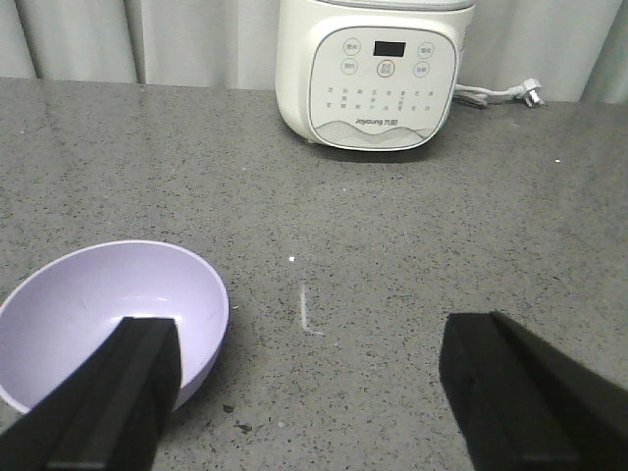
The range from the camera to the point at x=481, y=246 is 459 millimeters.
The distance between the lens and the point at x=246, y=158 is 547 millimeters.
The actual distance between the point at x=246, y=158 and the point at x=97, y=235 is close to 183 millimeters.
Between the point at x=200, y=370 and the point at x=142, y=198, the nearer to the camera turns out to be the point at x=200, y=370.
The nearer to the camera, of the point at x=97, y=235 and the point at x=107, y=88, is the point at x=97, y=235.
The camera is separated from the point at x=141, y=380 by 86 millimeters.
